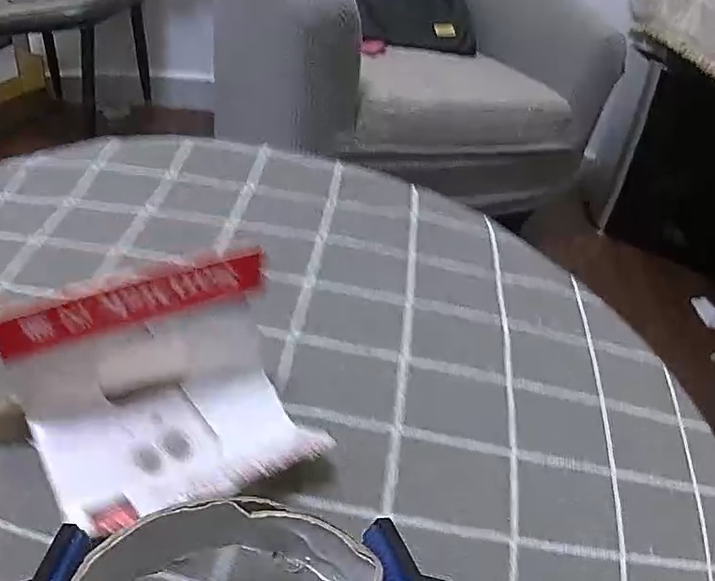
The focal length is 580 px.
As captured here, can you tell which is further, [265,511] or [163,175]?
[163,175]

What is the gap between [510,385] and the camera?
0.204 meters

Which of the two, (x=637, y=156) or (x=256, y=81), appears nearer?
(x=256, y=81)

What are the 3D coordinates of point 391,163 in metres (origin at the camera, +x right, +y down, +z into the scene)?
(0.058, -0.201, 0.902)

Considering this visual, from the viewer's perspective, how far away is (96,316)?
135mm

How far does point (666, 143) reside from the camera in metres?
1.222

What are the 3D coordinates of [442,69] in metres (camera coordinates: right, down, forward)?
(0.173, -0.412, 1.018)

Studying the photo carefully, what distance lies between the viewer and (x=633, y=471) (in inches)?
7.20

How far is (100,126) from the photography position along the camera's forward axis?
147.7 cm

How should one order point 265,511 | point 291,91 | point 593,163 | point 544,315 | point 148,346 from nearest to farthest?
point 265,511, point 148,346, point 544,315, point 291,91, point 593,163

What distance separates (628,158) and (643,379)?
124.0 centimetres

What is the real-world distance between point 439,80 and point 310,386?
0.893 metres

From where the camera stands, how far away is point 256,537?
0.120 meters

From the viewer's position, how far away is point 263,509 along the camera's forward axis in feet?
0.398

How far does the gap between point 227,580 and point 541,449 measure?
0.111m

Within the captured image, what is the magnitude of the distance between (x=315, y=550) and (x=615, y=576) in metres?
0.102

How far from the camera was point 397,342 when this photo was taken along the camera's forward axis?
21.1cm

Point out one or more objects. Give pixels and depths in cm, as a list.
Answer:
- round table (556, 406): 20.0 cm
- red-and-white package (171, 387): 16.6 cm
